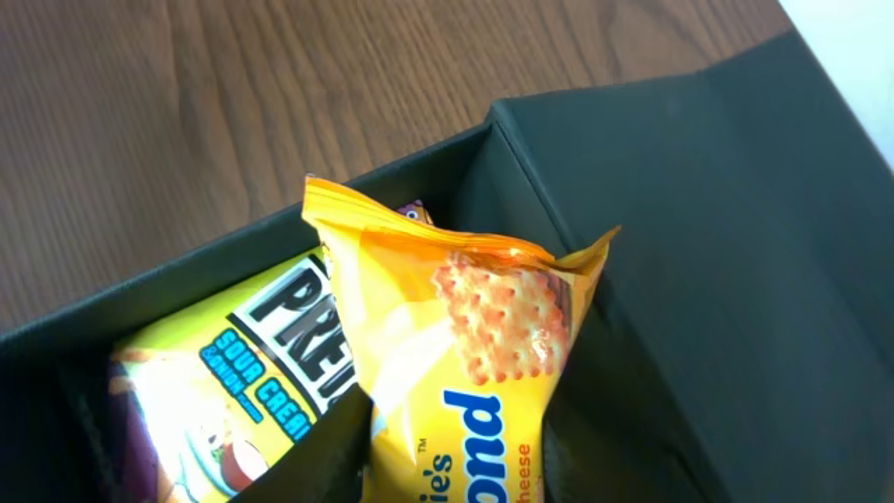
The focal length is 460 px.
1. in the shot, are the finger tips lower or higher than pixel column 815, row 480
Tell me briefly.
In the shot, the finger tips appear higher than pixel column 815, row 480.
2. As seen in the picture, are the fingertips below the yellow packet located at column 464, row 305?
Yes.
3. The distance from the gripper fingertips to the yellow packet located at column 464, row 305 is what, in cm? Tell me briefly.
3.3 centimetres.
